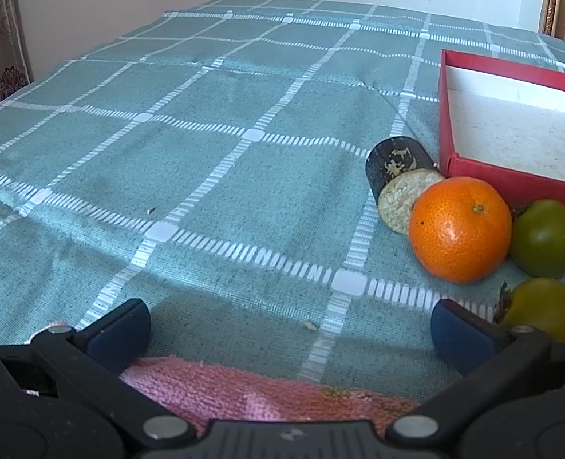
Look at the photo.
[INFO] the spot at pixel (425, 301) distance to camera: 16 centimeters.
[INFO] the green fruit at (544, 238) z distance from camera: 15 centimeters.
[INFO] far object the teal checked cloth at (131, 158) vs the spot at pixel (238, 246): The teal checked cloth at (131, 158).
[INFO] distance camera to the spot at pixel (100, 184): 22 centimeters.
[INFO] the spot at pixel (285, 361) observed depth: 14 centimeters.
[INFO] the spot at pixel (27, 201) depth estimate: 21 centimeters.
[INFO] camera-to-spot at pixel (106, 155) distance: 24 centimeters.
